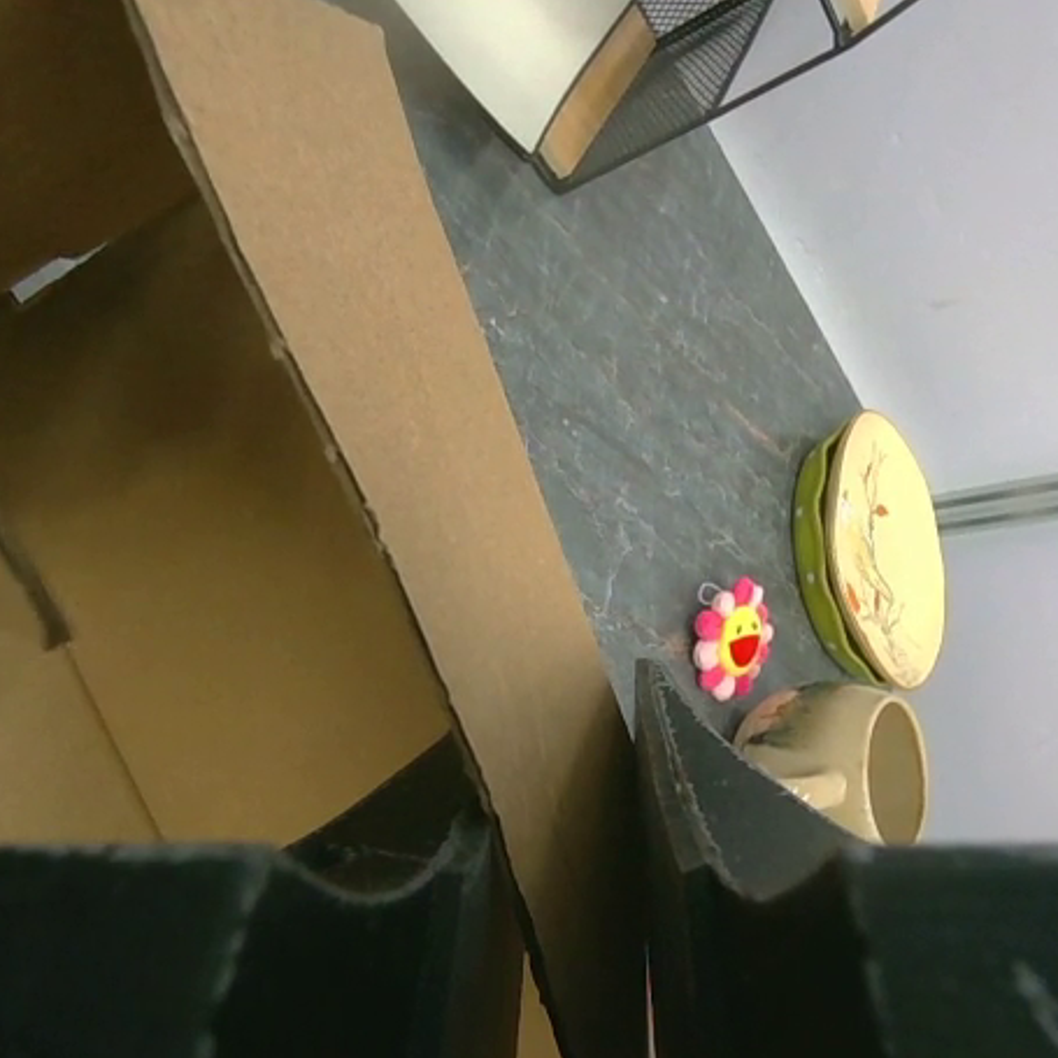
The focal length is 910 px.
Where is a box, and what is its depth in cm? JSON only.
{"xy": [215, 477], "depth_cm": 17.9}
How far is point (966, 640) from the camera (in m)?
0.752
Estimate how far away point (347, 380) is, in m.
0.091
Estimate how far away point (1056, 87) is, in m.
0.551
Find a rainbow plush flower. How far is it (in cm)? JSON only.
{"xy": [731, 649], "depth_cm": 50.1}
